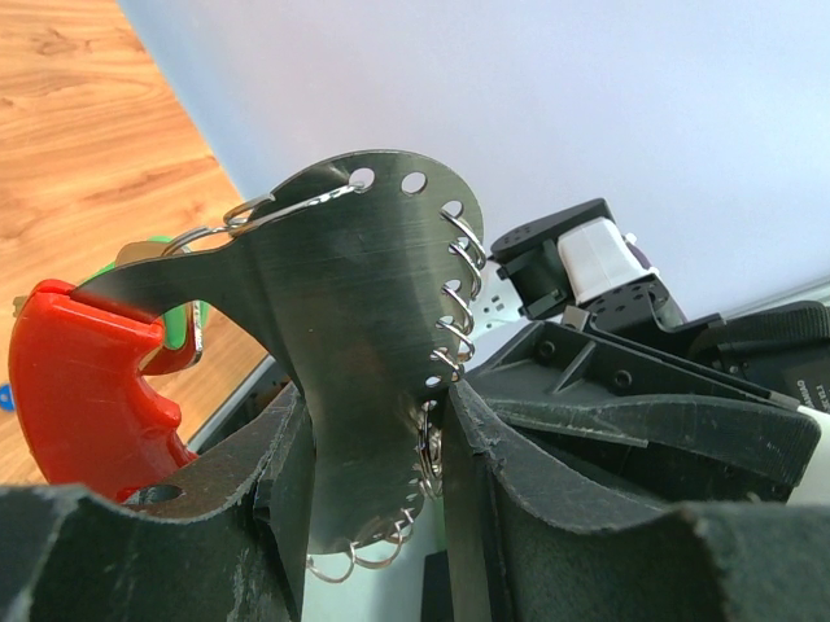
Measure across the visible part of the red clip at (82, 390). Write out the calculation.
Real size: about 2.1 cm
Edges: (15, 408), (140, 376)
Size in pixels = sqrt((140 - 15)^2 + (408 - 376)^2) = 129 px
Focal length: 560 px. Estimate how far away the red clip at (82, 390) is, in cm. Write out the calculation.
Distance from the camera = focal length * real size / size in pixels = 560 * 2.1 / 129 = 9.1 cm
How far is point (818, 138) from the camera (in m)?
0.66
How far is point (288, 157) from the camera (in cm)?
84.5
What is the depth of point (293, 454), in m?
0.10
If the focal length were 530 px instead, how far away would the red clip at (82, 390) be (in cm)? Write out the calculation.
Distance from the camera = focal length * real size / size in pixels = 530 * 2.1 / 129 = 8.6 cm
